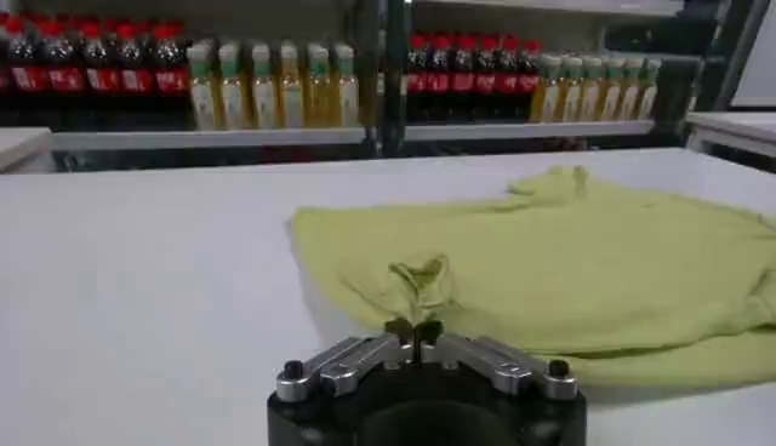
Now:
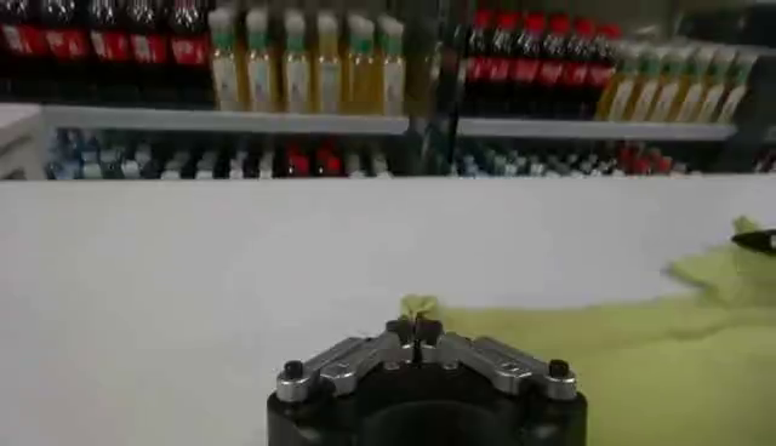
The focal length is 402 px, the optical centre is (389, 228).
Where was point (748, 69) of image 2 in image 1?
[656, 72]
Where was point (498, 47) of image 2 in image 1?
[437, 64]
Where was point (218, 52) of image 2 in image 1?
[196, 80]
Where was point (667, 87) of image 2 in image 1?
[589, 90]
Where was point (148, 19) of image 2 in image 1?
[135, 56]
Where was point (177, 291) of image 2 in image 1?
[164, 227]
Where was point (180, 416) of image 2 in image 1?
[167, 278]
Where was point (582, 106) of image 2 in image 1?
[517, 110]
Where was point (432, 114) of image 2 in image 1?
[382, 124]
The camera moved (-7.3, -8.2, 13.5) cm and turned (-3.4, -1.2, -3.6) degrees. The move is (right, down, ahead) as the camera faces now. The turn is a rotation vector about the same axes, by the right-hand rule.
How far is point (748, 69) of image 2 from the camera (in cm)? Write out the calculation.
In image 1: (656, 72)
Lens distortion: small
With the camera's turn undone = (656, 72) rotated by (3.4, 1.2, 3.6) degrees = (685, 60)
Disparity in x = 685 - 748 = -63 px
Pixels from centre = 685 - 389 = 296 px
Depth = (focal length · move right - pixels from centre · move ahead) / disparity = (402 · (-7.3) - 296 · 13.5) / (-63) = (-2934.6 - 3996) / (-63) = -6930.6 / (-63) = 110.0 cm
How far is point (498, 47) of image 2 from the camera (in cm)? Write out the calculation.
In image 1: (437, 64)
Lens distortion: small
With the camera's turn undone = (437, 64) rotated by (3.4, 1.2, 3.6) degrees = (458, 39)
Disparity in x = 458 - 498 = -40 px
Pixels from centre = 458 - 389 = 69 px
Depth = (focal length · move right - pixels from centre · move ahead) / disparity = (402 · (-7.3) - 69 · 13.5) / (-40) = (-2934.6 - 931.5) / (-40) = -3866.1 / (-40) = 96.7 cm
